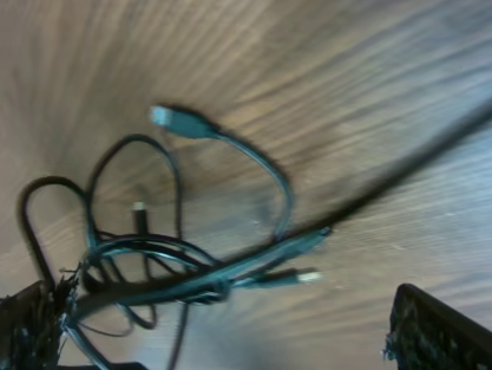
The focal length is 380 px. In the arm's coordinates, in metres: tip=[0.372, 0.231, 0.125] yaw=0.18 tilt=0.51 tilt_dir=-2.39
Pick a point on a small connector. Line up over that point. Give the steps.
Small connector: at (182, 122)
Where the gripper would land: (350, 76)
Gap right in the image ≈ -0.099 m
Gap up in the image ≈ -0.054 m
Image right, in the arm's axes = (cos(yaw), sin(yaw)) = (cos(0.18), sin(0.18)) = (0.984, 0.179)
Image up, in the arm's axes = (-sin(yaw), cos(yaw)) = (-0.179, 0.984)
Move = gap right × image right + gap up × image up = -0.099 × (0.984, 0.179) + (-0.054) × (-0.179, 0.984) = (-0.088, -0.071) m
Target = tip + move = (0.372, 0.231) + (-0.088, -0.071) = (0.284, 0.160) m
Length of the move = √((-0.088)² + (-0.071)²) = 0.113 m
Already lined up (within 0.02 m)? 0.113 ≥ 0.02, so no
